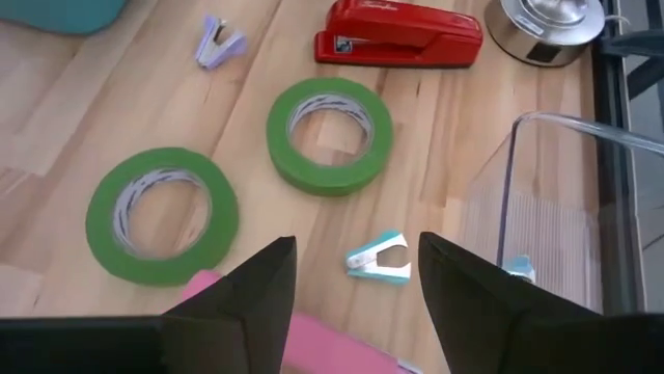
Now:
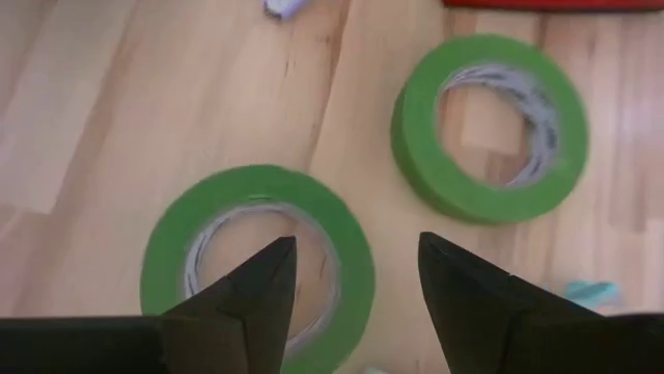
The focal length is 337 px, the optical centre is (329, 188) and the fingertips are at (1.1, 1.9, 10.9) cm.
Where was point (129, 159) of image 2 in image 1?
[99, 146]
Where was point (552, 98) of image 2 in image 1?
[371, 115]
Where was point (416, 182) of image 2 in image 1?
[275, 164]
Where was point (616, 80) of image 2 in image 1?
[434, 109]
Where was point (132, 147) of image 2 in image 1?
[102, 139]
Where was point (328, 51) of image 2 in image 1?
[234, 89]
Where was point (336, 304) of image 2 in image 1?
[207, 228]
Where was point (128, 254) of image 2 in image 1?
[87, 203]
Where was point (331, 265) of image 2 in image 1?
[207, 208]
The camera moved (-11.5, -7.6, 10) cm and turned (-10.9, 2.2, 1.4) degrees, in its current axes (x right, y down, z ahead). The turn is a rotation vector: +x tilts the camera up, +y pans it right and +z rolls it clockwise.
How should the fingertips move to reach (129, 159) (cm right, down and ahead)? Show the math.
Match in image 1: (99, 146)
Lens distortion: small
With the camera's turn undone = (99, 146) rotated by (10.9, -2.2, -1.4) degrees = (67, 83)
Parallax in y = 83 − 159 = -76 px
Pixels from centre = 83 − 188 = -105 px
Depth = (focal length × move down − pixels from centre × move ahead) / parallax = (337 × (-7.6) − (-105) × 10) / (-76) = (-2561.2 − (-1050)) / (-76) = -1511.2 / (-76) = 19.9 cm
Right of the camera = (x − centre x) × depth / focal length = (129 − 329) × 19.9 / 337 = -11.8 cm
Down from the camera = (y − centre y) × depth / focal length = (159 − 188) × 19.9 / 337 = -1.7 cm
Offset = (right, down, depth) − fingertips = (-11.8, -1.7, 19.9) − (1.1, 1.9, 10.9) = (-12.9, -3.6, 9.0) cm
Between the fingers? no
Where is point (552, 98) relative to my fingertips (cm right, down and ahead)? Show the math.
Match in image 1: (371, 115)
Lens distortion: small
With the camera's turn undone = (371, 115) rotated by (10.9, -2.2, -1.4) degrees = (357, 44)
Parallax in x = 357 − 552 = -195 px
Pixels from centre = 357 − 329 = 28 px
Depth = (focal length × move right − pixels from centre × move ahead) / parallax = (337 × (-11.5) − 28 × 10) / (-195) = (-3875.5 − 280) / (-195) = -4155.5 / (-195) = 21.3 cm
Right of the camera ≈ 14.3 cm
Down from the camera ≈ -5.8 cm
Offset = (right, down, depth) − fingertips = (14.3, -5.8, 21.3) − (1.1, 1.9, 10.9) = (13.2, -7.7, 10.4) cm
Between the fingers? no
